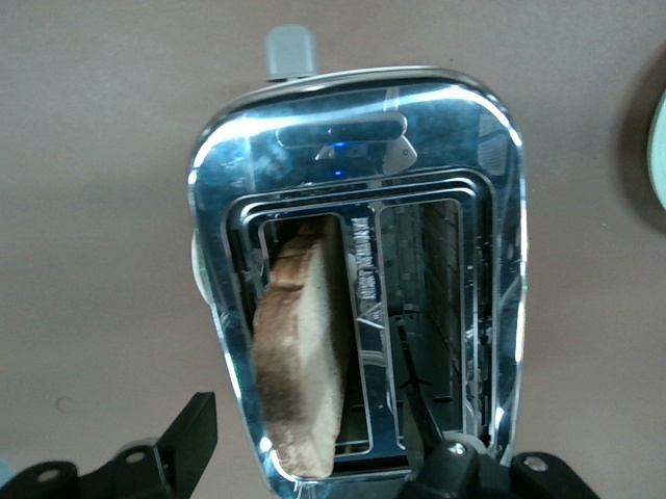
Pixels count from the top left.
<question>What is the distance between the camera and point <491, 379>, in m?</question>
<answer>It's about 0.206 metres away.</answer>
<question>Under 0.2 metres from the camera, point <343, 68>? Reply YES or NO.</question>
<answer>NO.</answer>
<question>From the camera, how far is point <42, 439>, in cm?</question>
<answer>Roughly 44.8 centimetres from the viewpoint.</answer>
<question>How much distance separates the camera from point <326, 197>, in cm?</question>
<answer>Close to 17.2 centimetres.</answer>
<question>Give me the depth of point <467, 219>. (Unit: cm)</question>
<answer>It's about 17.8 centimetres away.</answer>
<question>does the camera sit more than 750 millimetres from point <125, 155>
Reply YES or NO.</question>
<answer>NO.</answer>
